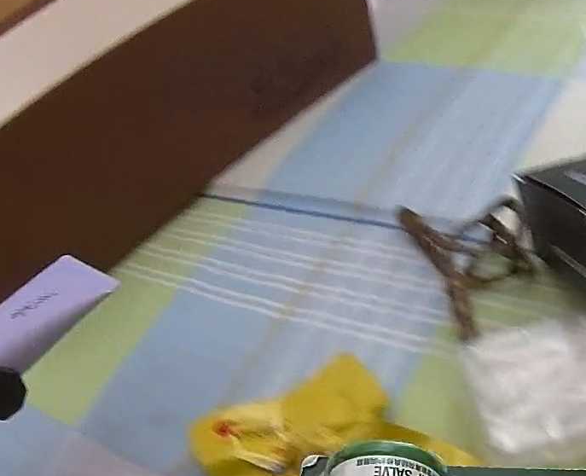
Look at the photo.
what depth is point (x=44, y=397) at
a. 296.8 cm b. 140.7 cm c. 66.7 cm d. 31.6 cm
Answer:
d
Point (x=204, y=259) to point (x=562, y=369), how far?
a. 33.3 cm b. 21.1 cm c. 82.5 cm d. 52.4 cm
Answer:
b
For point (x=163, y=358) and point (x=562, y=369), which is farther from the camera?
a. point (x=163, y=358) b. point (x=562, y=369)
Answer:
a
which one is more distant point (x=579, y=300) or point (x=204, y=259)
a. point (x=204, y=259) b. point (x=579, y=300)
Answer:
a
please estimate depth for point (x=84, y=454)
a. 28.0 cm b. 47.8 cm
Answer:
a
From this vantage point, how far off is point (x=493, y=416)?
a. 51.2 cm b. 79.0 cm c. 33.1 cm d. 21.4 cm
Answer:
d
